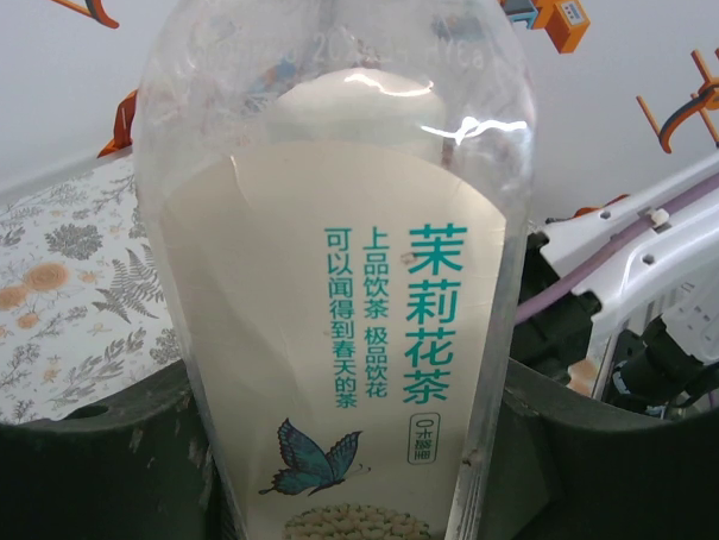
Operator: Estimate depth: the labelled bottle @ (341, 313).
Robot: The depth is 2.4 in.
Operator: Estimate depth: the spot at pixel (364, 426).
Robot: The depth is 2.8 in.
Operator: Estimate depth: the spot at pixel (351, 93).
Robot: The depth is 2.2 in.
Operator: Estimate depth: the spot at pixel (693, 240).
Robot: The depth is 9.6 in.
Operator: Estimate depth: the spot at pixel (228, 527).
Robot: The depth is 3.9 in.
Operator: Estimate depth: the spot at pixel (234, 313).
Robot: The depth is 2.5 in.
